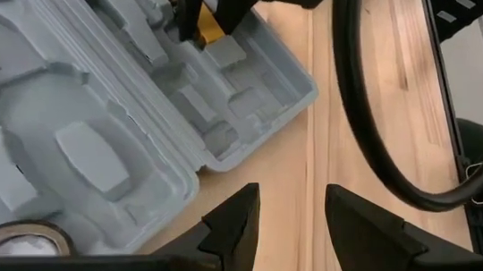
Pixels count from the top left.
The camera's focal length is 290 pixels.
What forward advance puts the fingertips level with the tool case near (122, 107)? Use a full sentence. Only counting the approach direction, the tool case near (122, 107) is forward of the fingertip plane by 7.5 cm.
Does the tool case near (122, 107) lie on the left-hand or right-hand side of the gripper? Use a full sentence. The tool case near (122, 107) is positioned to the gripper's left.
